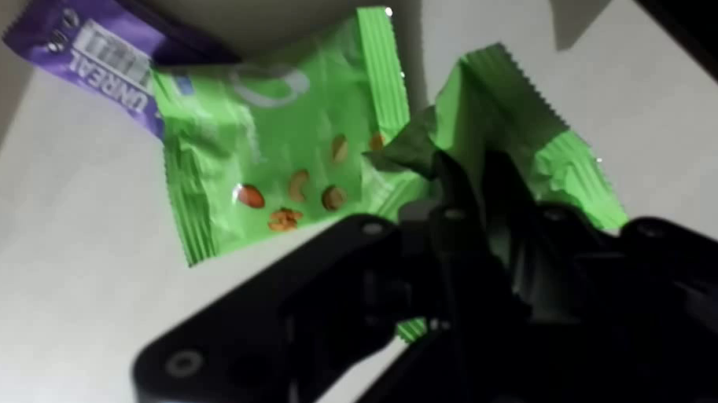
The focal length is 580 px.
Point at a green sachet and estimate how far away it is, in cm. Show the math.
Pixel: (277, 118)
Edges: (165, 160), (408, 107)
Span in the image = √((408 - 165)² + (160 - 107)²) = 249 px
Actual span ≈ 9.6 cm
Distance from the camera = focal length × actual span / span in the image = 580 × 9.6 / 249 = 22.4 cm
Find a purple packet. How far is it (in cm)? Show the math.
Pixel: (86, 34)
Edges: (90, 90), (150, 7)
Span in the image = √((150 - 90)² + (90 - 7)²) = 102 px
Actual span ≈ 4.0 cm
Distance from the camera = focal length × actual span / span in the image = 580 × 4.0 / 102 = 22.7 cm
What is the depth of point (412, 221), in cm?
13.4
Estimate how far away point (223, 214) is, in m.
0.225
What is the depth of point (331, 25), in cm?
22.4
